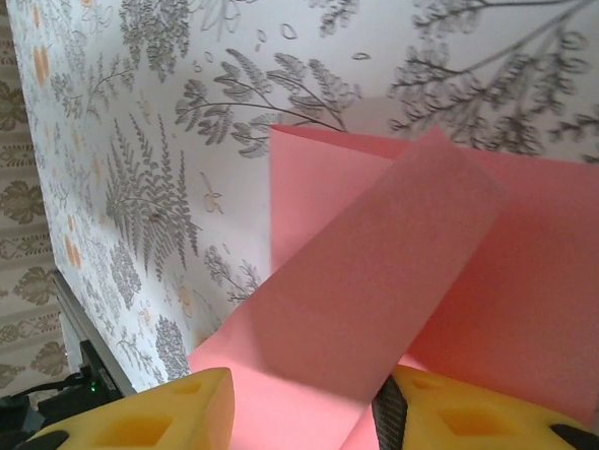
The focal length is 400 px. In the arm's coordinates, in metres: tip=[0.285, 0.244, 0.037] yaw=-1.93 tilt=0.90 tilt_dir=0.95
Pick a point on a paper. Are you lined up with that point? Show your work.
Paper: at (400, 294)
Where the gripper would land if it went straight down: (306, 383)
Error right in the picture ≈ 0.016 m
Error up in the picture ≈ 0.024 m
Picture right, in the arm's axes = (cos(yaw), sin(yaw)) = (cos(-1.93), sin(-1.93)) = (-0.352, -0.936)
Picture up, in the arm's axes = (-sin(yaw), cos(yaw)) = (0.936, -0.352)
Move = error right * picture right + error up * picture up = 0.016 * (-0.352, -0.936) + 0.024 * (0.936, -0.352) = (0.017, -0.023) m
Target = tip + move = (0.285, 0.244) + (0.017, -0.023) = (0.302, 0.221) m
Distance to move = sqrt(0.017^2 + (-0.023)^2) = 0.029 m
Lined up (within 0.02 m)? 0.029 >= 0.02, so no
